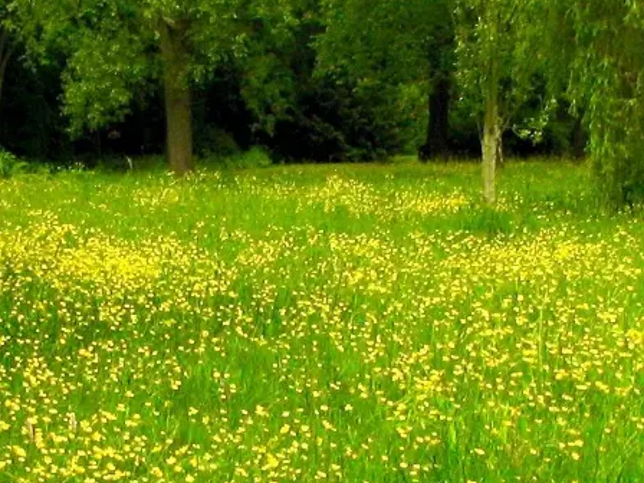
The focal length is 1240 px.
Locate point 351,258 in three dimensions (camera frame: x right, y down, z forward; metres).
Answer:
(0.28, 0.16, 11.79)

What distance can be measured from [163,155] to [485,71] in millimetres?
22536

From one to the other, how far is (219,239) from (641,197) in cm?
590

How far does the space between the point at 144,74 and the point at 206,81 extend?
24.1 ft

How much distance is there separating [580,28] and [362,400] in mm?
10897

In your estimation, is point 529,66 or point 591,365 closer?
point 591,365

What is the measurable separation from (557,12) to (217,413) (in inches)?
469

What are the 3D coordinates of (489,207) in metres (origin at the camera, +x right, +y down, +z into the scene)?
(2.27, -0.46, 16.71)

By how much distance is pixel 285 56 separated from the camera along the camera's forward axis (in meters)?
38.9

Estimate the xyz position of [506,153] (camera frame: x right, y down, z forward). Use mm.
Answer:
(6412, -3077, 42732)

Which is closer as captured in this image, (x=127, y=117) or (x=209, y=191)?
(x=209, y=191)

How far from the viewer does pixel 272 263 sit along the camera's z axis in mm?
11467

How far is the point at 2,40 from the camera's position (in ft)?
121

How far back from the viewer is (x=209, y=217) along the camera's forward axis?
52.0ft

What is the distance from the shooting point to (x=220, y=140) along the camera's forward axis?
134 ft

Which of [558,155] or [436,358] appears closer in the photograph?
[436,358]

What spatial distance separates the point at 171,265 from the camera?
11.3 m

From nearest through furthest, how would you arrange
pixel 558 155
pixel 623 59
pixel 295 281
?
1. pixel 295 281
2. pixel 623 59
3. pixel 558 155

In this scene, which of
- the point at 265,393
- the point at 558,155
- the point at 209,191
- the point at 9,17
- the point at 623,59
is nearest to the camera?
the point at 265,393

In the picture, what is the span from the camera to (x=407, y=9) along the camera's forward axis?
100 feet

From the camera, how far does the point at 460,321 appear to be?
8.44 meters

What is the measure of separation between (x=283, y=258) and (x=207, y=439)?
19.5 feet

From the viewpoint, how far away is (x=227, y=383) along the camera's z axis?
22.7 ft
